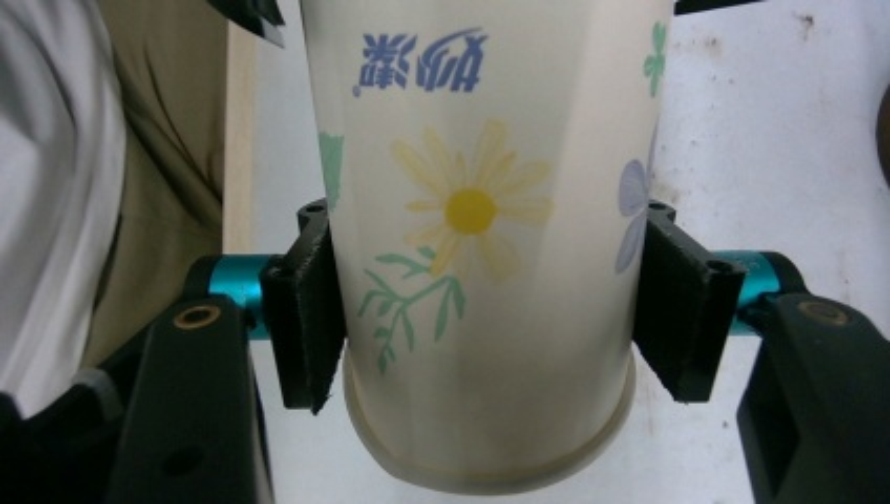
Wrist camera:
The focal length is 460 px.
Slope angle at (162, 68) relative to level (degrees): 13
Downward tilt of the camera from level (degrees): 82
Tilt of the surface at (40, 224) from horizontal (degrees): 88
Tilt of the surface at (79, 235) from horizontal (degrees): 49
